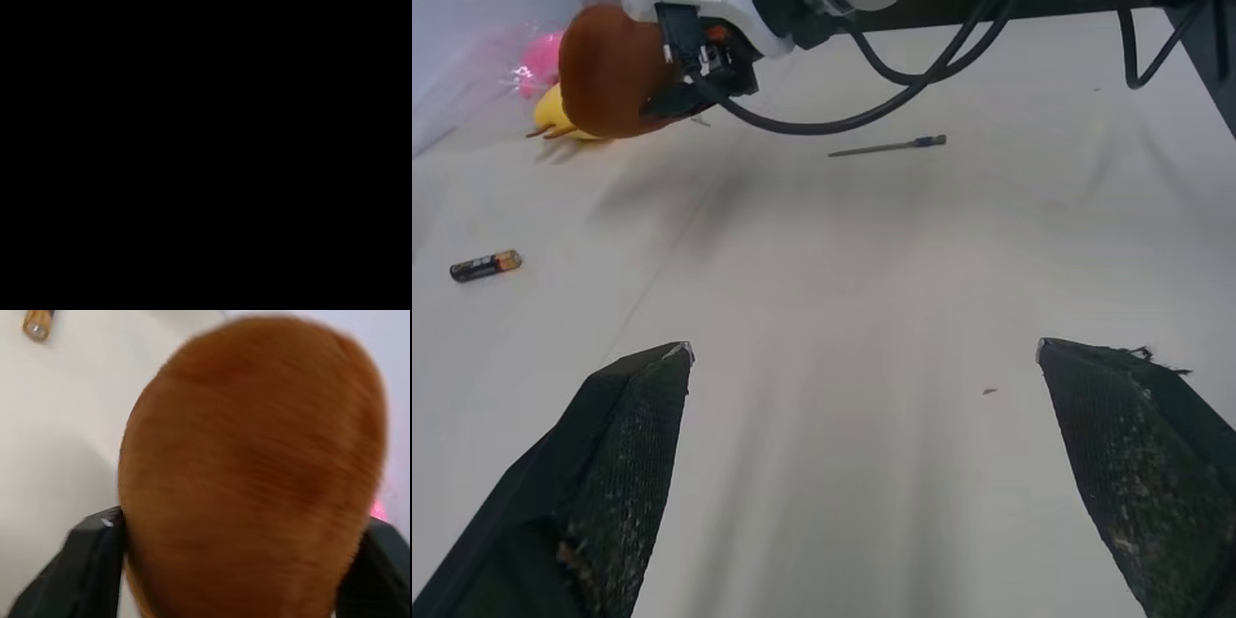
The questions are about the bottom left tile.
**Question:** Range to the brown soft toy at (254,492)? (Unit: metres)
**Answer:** Somewhere near 0.067 metres.

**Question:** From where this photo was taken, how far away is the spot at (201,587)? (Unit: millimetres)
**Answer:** The depth is 69 millimetres.

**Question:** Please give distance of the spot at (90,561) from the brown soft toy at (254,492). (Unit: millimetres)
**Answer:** Roughly 33 millimetres.

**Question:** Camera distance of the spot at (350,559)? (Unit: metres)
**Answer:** I'd estimate 0.070 metres.

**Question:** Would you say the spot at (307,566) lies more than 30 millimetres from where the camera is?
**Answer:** yes

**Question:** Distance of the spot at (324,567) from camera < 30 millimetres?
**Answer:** no

